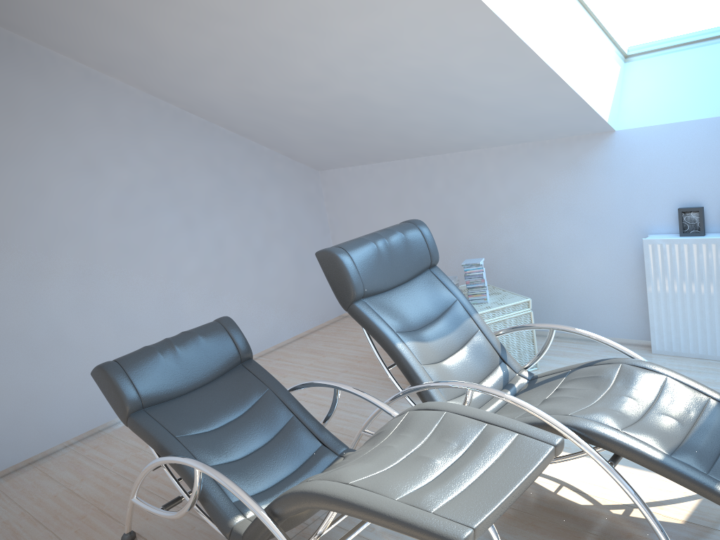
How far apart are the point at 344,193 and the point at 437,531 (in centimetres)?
452

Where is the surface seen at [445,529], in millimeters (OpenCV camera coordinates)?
(229, 698, 1674)

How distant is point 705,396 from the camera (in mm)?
2612

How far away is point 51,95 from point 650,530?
4.38 metres

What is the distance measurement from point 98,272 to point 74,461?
1320mm

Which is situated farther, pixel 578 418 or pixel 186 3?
pixel 186 3

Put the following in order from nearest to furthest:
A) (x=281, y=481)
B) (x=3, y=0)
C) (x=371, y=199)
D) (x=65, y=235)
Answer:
1. (x=281, y=481)
2. (x=3, y=0)
3. (x=65, y=235)
4. (x=371, y=199)

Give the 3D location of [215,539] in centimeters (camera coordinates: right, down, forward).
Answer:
(-70, 130, 301)

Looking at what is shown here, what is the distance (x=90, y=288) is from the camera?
4.52 meters

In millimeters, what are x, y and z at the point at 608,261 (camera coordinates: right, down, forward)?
(1744, -62, 4376)

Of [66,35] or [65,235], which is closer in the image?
[66,35]

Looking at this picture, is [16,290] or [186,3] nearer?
[186,3]

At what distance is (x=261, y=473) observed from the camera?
8.93 ft

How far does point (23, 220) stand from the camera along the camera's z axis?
4.18m

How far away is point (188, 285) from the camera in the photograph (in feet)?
16.7

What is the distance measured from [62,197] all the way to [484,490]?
3700mm

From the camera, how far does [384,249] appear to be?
3.23 meters

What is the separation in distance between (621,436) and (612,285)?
230 cm

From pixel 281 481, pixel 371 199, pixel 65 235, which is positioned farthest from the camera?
pixel 371 199

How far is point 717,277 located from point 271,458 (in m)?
2.89

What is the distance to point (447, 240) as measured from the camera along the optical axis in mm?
5275

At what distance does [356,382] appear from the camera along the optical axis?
464 cm

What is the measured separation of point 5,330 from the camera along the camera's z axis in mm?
4117
